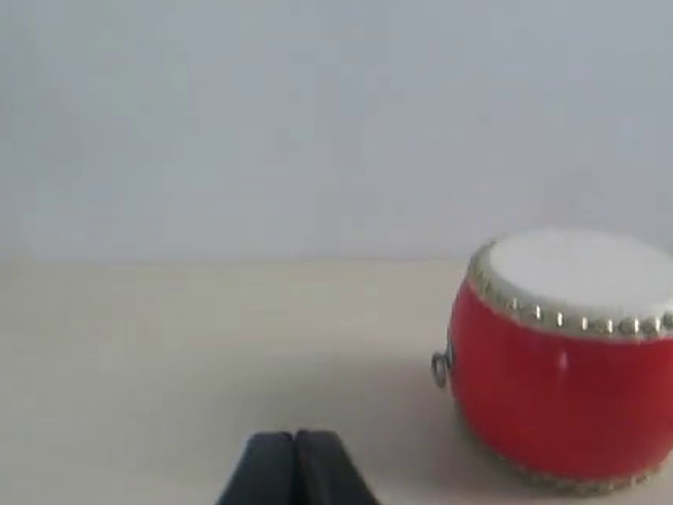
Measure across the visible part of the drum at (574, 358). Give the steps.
Real size ≈ 14.9 cm
Endpoints: (532, 473), (621, 235)
Size in pixels = √((621 - 532)² + (473 - 235)²) = 254 px
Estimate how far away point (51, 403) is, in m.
0.513
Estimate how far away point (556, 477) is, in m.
0.422
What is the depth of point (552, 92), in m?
0.624
